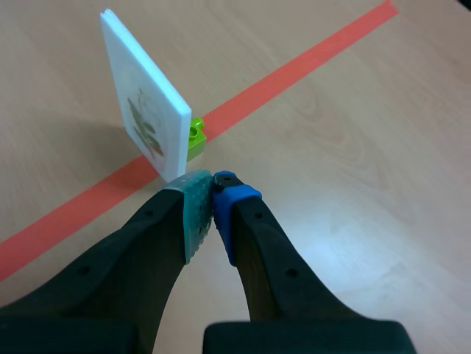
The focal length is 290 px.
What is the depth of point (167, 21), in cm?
25.6
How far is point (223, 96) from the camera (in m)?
0.24
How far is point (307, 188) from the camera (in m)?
0.22
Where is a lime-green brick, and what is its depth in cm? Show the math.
Pixel: (196, 143)
Edges: (195, 156), (199, 118)
Apparent size = √((199 − 195)² + (156 − 118)²) = 38 px
Actual size ≈ 2.7 cm
Depth = focal length × actual size / apparent size = 290 × 2.7 / 38 = 20.6 cm
